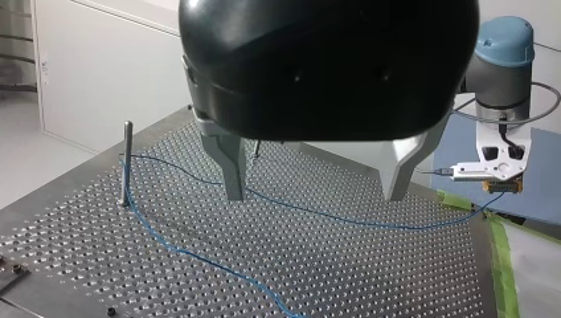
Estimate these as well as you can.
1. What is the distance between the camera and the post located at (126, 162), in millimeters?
650 mm
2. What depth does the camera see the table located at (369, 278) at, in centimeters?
68.6 cm
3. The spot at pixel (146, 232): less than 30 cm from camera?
No
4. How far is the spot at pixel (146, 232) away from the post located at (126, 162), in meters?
0.118 m
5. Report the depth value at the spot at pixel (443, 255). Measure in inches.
31.4 in
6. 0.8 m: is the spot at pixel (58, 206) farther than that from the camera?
No
